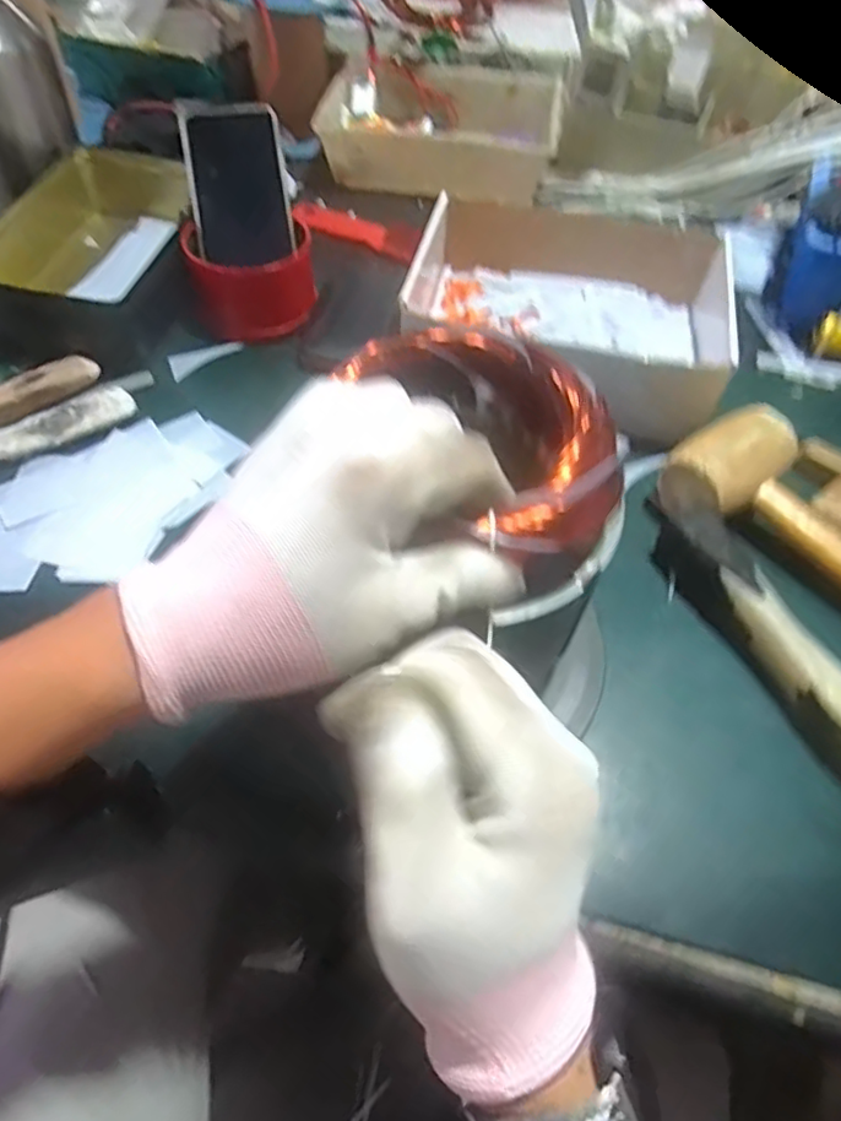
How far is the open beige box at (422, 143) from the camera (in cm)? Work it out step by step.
Edges: (312, 120), (559, 140)
True span ≈ 27.4 cm
Span in pixels = √((559 - 312)² + (140 - 120)²) = 248 px
Focal length ≈ 710 px
Distance from the camera = focal length · true span / span in pixels = 710 · 27.4 / 248 = 78.4 cm
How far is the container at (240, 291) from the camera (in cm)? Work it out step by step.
Edges: (188, 273), (314, 274)
True span ≈ 10.4 cm
Span in pixels = √((314 - 188)² + (274 - 273)²) = 126 px
Distance from the camera = focal length · true span / span in pixels = 710 · 10.4 / 126 = 58.6 cm
